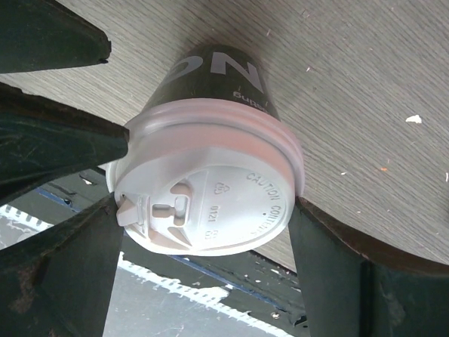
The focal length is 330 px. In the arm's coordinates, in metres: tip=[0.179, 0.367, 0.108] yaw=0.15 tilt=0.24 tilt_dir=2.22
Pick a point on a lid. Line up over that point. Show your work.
Lid: at (206, 197)
Spot straight below the gripper: (206, 199)
Gap right in the image ≈ 0.001 m
Gap up in the image ≈ 0.016 m
Image right, in the arm's axes = (cos(yaw), sin(yaw)) = (cos(0.15), sin(0.15)) = (0.989, 0.149)
Image up, in the arm's axes = (-sin(yaw), cos(yaw)) = (-0.149, 0.989)
Move = gap right × image right + gap up × image up = 0.001 × (0.989, 0.149) + 0.016 × (-0.149, 0.989) = (-0.001, 0.016) m
New position = tip + move = (0.179, 0.367) + (-0.001, 0.016) = (0.178, 0.383) m
Distance to move = √((-0.001)² + 0.016²) = 0.016 m
Already lined up (within 0.02 m)? 0.016 < 0.02, so yes
